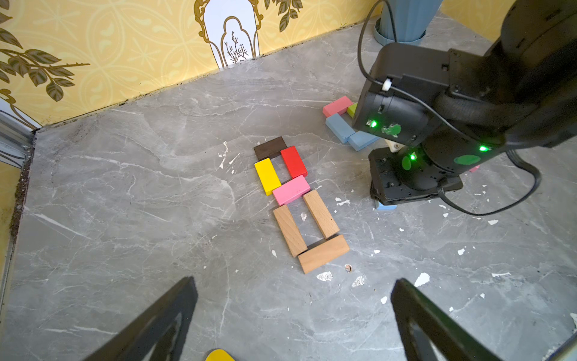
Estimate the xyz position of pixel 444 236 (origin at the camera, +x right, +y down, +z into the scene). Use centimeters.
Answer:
(23.7, 9.1, 31.1)

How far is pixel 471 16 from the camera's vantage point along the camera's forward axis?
1.946ft

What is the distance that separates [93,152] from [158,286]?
31.4 cm

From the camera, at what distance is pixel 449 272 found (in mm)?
288

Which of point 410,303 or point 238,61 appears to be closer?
point 410,303

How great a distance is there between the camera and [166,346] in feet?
0.262

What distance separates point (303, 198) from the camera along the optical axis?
0.337 m

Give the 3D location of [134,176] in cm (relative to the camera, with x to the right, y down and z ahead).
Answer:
(-29.8, 0.4, 38.6)

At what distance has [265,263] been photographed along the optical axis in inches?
11.99

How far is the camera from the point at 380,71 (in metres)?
0.159

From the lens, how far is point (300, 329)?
0.871ft

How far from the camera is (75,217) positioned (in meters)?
0.351

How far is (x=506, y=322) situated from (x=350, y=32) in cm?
65.1

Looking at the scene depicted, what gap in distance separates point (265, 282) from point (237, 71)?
1.526ft

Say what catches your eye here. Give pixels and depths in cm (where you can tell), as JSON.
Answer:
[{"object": "dark brown block", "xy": [269, 148], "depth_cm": 38.6}, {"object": "pink block", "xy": [290, 190], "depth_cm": 34.2}, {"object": "yellow block", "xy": [268, 176], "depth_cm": 35.7}, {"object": "green block", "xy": [352, 109]}]

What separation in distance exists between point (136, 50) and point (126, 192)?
0.986ft

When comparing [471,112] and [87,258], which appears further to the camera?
[87,258]

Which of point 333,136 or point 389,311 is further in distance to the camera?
point 333,136
